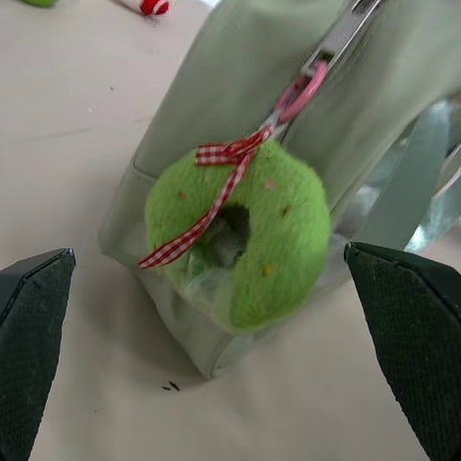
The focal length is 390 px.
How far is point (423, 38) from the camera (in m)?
0.130
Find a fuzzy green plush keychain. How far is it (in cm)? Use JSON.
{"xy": [248, 263], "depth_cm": 11.9}
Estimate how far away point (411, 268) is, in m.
0.077
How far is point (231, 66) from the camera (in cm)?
13.8
